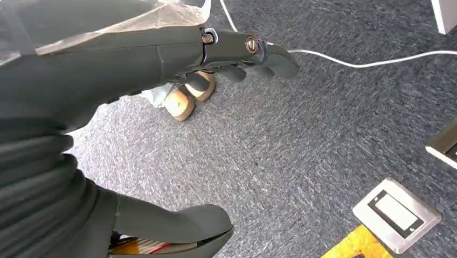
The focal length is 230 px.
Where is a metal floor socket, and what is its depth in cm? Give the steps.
Pixel: (395, 215)
Endpoints: (375, 234), (415, 196)
Size in pixels = sqrt((415 - 375)**2 + (234 - 196)**2) = 55 px
Real size ~ 11.8 cm
Depth = focal length * real size / size in pixels = 230 * 11.8 / 55 = 49.3 cm
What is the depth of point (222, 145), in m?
0.80
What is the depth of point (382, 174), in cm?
53.2
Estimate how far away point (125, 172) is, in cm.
100.6
